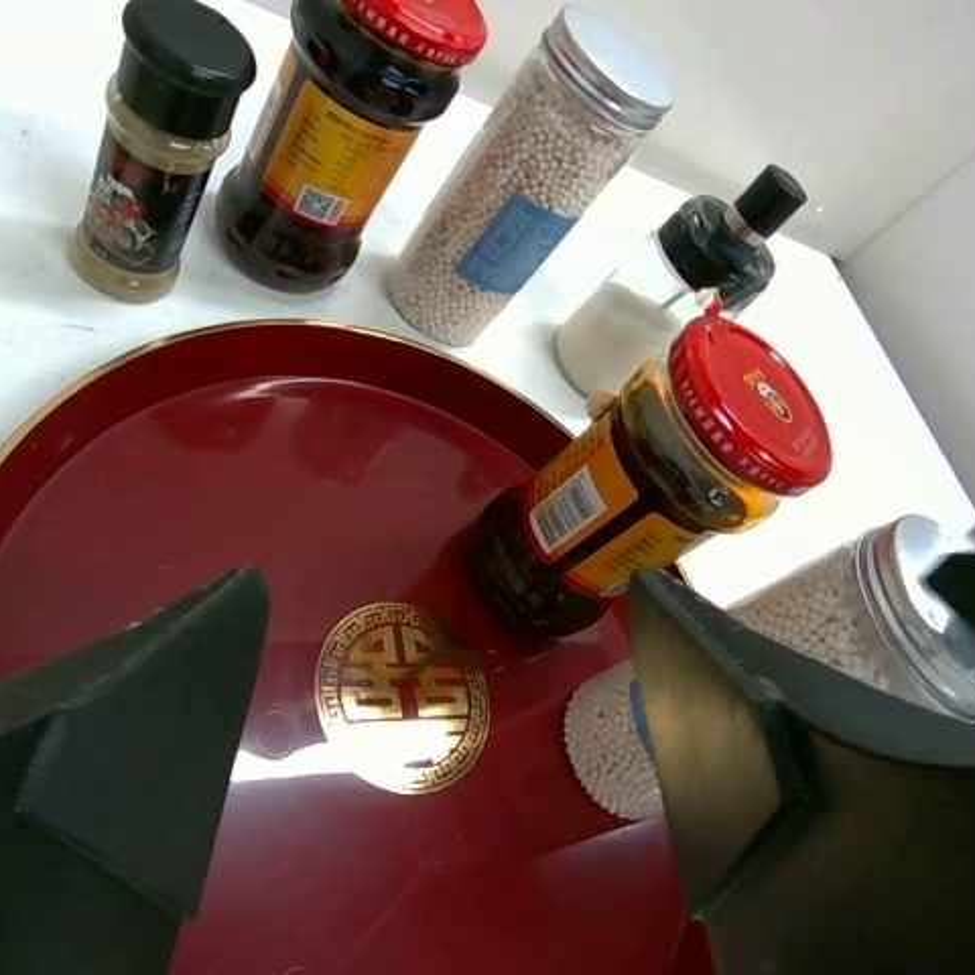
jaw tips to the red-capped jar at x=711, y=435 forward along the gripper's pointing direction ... 79 mm
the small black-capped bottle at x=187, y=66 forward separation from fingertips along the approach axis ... 170 mm
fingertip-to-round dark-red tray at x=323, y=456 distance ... 181 mm
